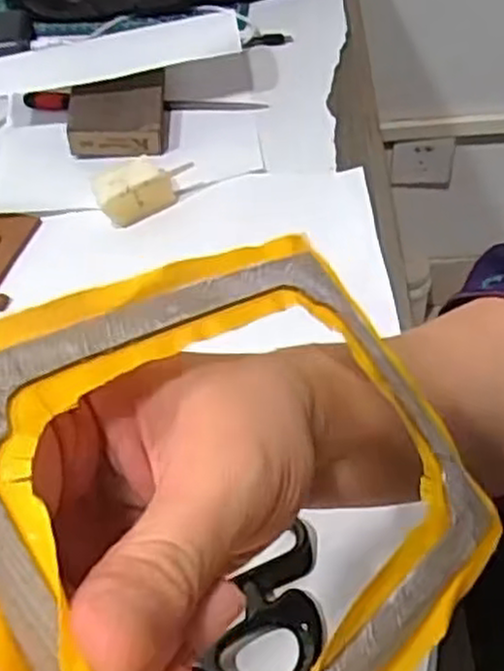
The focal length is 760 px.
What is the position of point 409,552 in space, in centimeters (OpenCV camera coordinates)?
(3.9, 5.4, 19.3)

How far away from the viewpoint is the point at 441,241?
1289mm

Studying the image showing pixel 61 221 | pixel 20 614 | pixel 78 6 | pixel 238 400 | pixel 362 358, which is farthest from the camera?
pixel 78 6

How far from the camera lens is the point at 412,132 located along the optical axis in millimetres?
1098

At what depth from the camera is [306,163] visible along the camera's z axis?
0.562 m

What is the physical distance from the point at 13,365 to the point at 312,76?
52.5 cm

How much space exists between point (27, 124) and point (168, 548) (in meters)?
0.534

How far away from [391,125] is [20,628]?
1.051 metres

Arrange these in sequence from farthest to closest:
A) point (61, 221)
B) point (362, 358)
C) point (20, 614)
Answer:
point (61, 221) → point (362, 358) → point (20, 614)

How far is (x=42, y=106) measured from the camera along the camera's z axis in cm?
61.6

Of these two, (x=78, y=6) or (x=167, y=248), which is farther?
(x=78, y=6)

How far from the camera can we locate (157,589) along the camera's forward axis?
0.474 ft

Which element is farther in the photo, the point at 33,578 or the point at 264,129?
the point at 264,129

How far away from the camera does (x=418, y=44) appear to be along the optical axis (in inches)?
40.96

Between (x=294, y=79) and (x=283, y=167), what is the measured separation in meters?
0.110

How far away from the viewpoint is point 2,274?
1.678 feet

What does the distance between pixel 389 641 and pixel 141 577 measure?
62mm

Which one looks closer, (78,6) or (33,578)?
(33,578)

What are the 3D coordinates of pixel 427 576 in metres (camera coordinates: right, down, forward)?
(0.043, 0.059, 0.191)

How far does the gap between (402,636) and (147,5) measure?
0.660m

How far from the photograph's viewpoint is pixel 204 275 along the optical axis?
19.8cm

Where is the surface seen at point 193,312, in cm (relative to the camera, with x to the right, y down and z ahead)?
(-1.4, -0.6, 18.7)

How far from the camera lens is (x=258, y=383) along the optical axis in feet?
0.656
